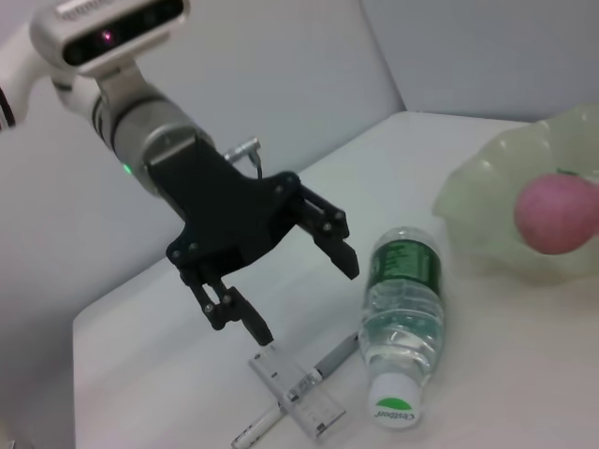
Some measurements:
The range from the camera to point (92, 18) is 34.1cm.
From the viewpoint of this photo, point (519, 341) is 38.8cm away.
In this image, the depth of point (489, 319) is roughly 41.9cm.
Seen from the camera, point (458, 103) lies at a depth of 78.3cm.
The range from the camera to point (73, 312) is 82.3cm.
